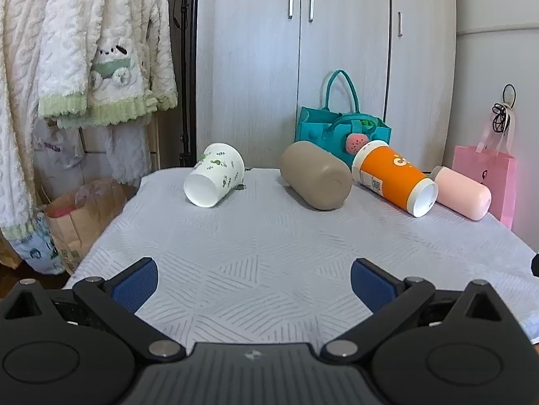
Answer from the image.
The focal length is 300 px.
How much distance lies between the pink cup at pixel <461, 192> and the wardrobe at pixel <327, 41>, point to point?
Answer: roughly 73.3 cm
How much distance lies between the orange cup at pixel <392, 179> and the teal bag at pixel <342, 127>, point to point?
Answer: roughly 46.0 cm
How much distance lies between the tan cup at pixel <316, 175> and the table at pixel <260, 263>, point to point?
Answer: roughly 14.7 cm
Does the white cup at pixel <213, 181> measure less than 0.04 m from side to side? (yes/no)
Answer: no
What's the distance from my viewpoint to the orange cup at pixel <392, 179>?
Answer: roughly 41.5 cm
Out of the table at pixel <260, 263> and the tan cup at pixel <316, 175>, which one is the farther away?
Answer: the tan cup
